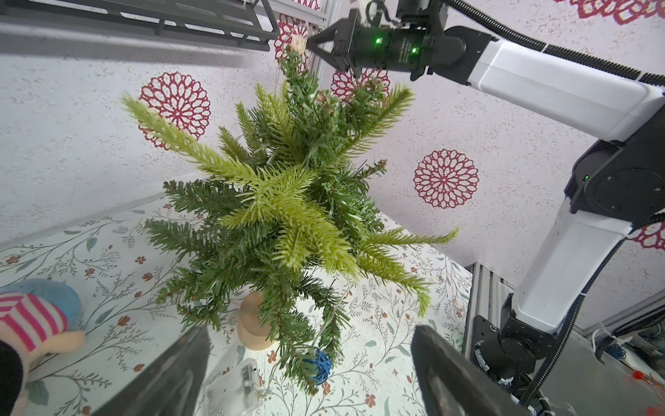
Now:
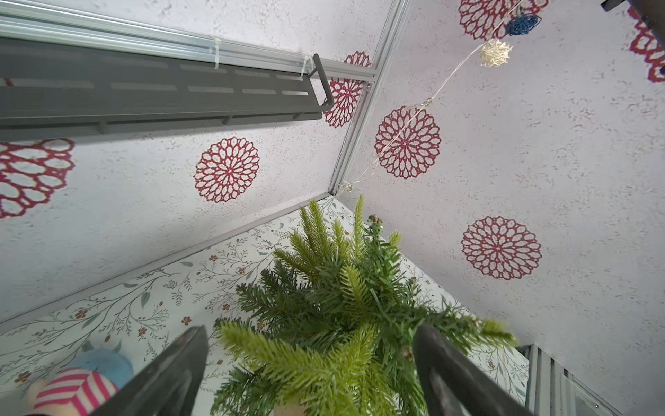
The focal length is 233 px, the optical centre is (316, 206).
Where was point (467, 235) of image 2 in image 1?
[417, 173]
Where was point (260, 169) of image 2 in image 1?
[212, 115]
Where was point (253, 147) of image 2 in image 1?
[200, 87]
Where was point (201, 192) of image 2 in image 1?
[146, 136]
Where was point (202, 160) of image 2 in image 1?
[142, 96]
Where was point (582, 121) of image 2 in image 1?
hidden
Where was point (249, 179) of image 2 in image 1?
[201, 126]
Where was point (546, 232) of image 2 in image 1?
[481, 157]
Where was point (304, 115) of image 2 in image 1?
[248, 43]
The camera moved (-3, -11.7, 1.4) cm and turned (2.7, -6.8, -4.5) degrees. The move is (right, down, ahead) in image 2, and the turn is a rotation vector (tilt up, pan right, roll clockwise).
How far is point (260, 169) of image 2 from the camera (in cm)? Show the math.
In image 1: (212, 115)
Lens distortion: small
Without the rotation = (212, 115) rotated by (-2.7, 6.8, 4.5) degrees = (252, 125)
Parallax in y = 125 - 169 = -44 px
Pixels from centre = 125 - 206 = -81 px
Depth = (focal length * move down - pixels from centre * move ahead) / parallax = (233 * (-11.7) - (-81) * 1.4) / (-44) = (-2726.1 - (-113.4)) / (-44) = -2612.7 / (-44) = 59.4 cm
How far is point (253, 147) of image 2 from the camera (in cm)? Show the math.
In image 1: (200, 87)
Lens distortion: small, but non-square pixels can throw off triangulation
Depth by eye: about 55.5 cm
